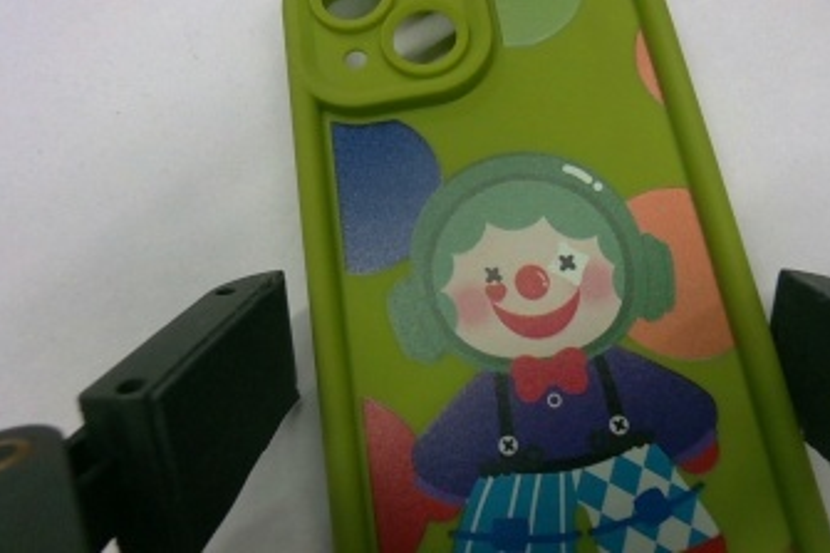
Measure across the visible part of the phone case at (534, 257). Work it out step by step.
Actual size ≈ 7.7 cm
Endpoints: (310, 279), (737, 238)
Size in pixels = √((737 - 310)² + (279 - 238)²) = 429 px
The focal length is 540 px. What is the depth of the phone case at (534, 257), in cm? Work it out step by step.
Depth = focal length × actual size / size in pixels = 540 × 7.7 / 429 = 9.7 cm
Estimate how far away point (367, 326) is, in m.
0.096
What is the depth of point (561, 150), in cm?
10.2
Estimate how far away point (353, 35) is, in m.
0.107
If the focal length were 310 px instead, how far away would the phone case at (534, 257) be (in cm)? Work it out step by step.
Depth = focal length × actual size / size in pixels = 310 × 7.7 / 429 = 5.6 cm
